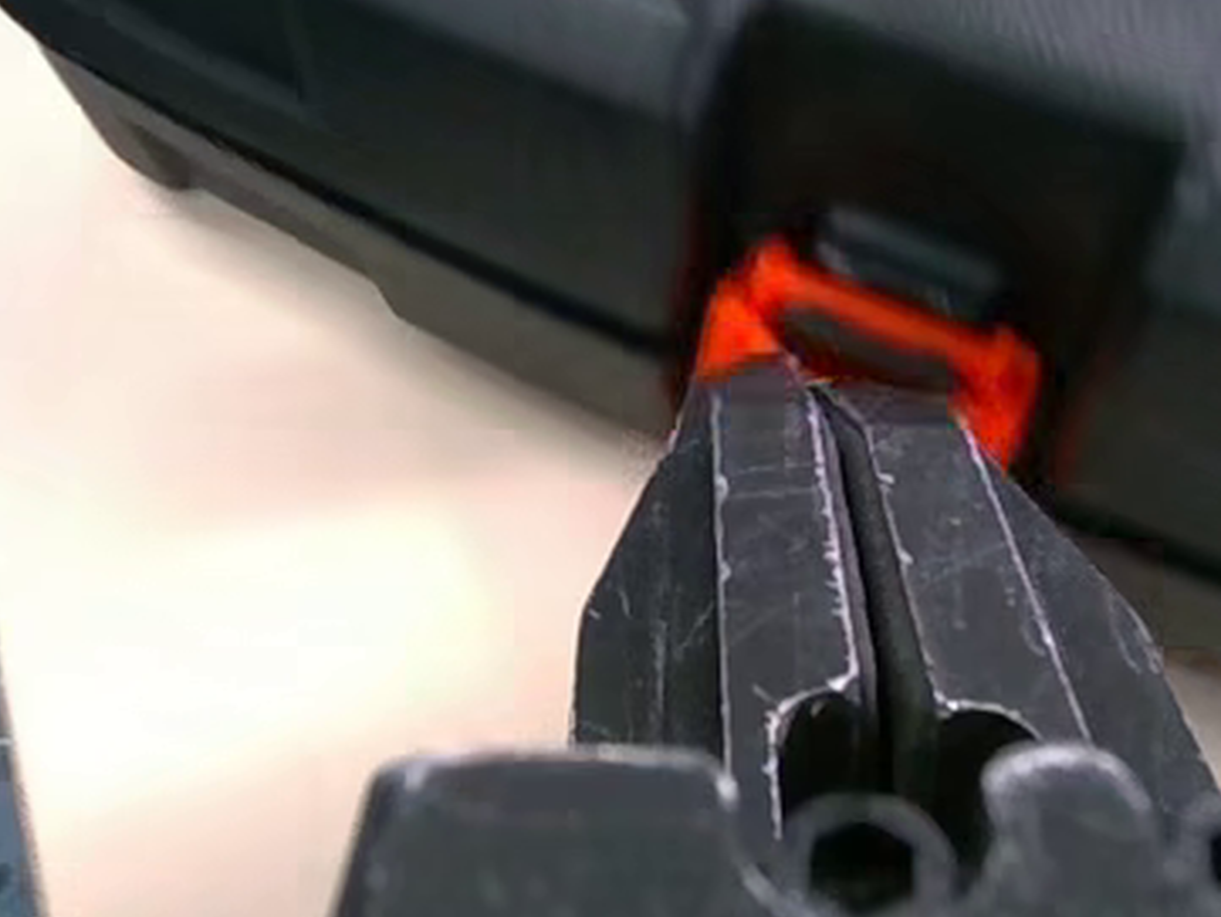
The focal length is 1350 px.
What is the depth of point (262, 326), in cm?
17.1
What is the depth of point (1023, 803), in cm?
5.2
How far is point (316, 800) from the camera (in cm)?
13.9
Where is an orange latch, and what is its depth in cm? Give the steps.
Position in the image: (860, 333)
Opposite edges: (707, 299), (1041, 397)
Size in pixels = √((1041 - 707)² + (397 - 299)²) = 348 px
Physical size ≈ 2.9 cm
Distance from the camera = focal length · physical size / size in pixels = 1350 · 2.9 / 348 = 11.2 cm
